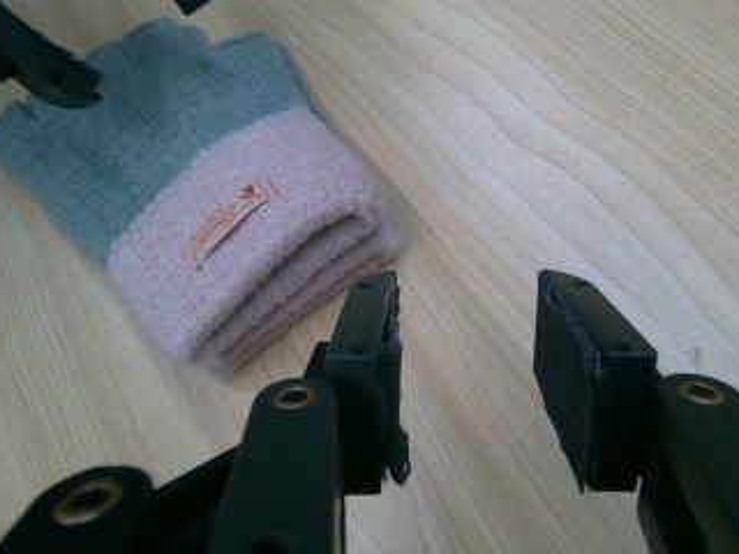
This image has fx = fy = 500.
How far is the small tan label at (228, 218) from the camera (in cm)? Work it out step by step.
Physical span: about 3.4 cm
Opposite edges: (187, 258), (268, 182)
Span in pixels = sqrt((268 - 187)^2 + (258 - 182)^2) = 111 px
Distance from the camera = focal length * physical span / span in pixels = 500 * 3.4 / 111 = 15.3 cm
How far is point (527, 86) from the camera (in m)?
0.19
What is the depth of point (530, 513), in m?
0.14
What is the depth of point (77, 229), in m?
0.18
